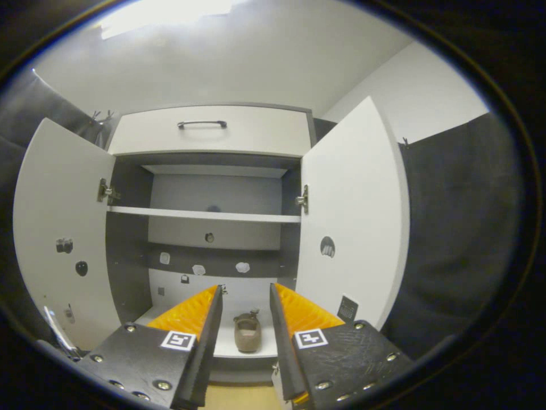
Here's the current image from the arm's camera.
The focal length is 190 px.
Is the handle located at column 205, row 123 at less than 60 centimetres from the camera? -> Yes.
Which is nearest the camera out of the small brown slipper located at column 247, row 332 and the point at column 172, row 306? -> The small brown slipper located at column 247, row 332.
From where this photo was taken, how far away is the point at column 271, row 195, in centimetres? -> Around 67.5 centimetres.
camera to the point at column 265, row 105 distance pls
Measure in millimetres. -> Around 413 millimetres.
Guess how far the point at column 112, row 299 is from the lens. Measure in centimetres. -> Around 26.0 centimetres.
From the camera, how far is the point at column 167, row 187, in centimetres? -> Around 59.1 centimetres.
